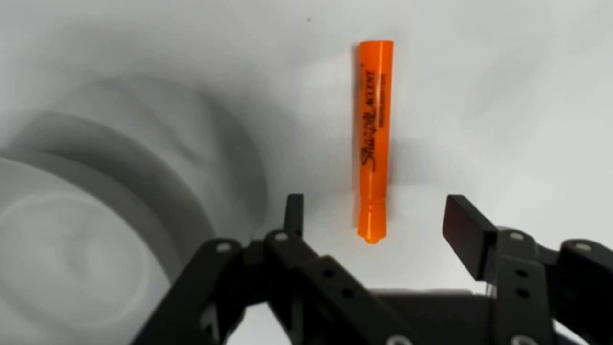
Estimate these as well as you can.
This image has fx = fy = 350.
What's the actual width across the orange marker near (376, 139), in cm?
1.7 centimetres
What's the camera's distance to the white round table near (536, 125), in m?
0.219 metres
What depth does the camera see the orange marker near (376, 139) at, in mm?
198 millimetres
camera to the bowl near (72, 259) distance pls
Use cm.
21.5 centimetres
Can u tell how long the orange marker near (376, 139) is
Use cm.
11.8 centimetres
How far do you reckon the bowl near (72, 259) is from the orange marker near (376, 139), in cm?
19.6 centimetres
